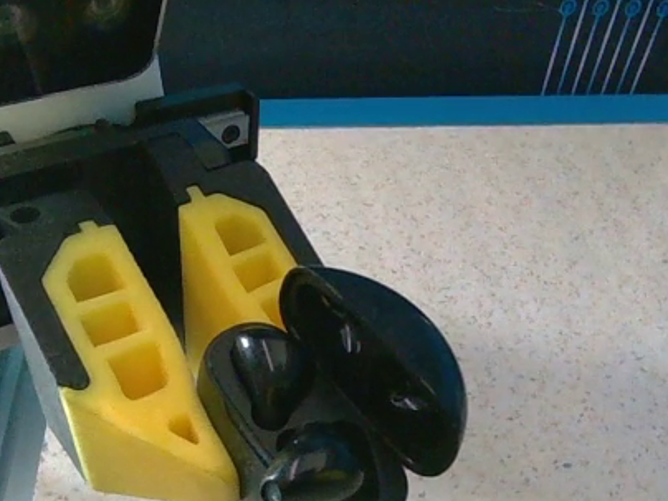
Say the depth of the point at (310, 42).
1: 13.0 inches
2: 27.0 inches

2

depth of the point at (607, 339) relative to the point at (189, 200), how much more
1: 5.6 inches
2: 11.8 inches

2

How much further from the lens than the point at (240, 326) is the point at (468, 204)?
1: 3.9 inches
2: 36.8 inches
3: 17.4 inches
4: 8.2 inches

3

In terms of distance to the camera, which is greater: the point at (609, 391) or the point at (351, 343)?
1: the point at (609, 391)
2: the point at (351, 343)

1

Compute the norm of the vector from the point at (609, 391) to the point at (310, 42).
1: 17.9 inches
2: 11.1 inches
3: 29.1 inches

1

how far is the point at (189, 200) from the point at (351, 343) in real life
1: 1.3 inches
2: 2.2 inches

2

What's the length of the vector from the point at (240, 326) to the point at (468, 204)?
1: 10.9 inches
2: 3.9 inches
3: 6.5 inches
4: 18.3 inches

4

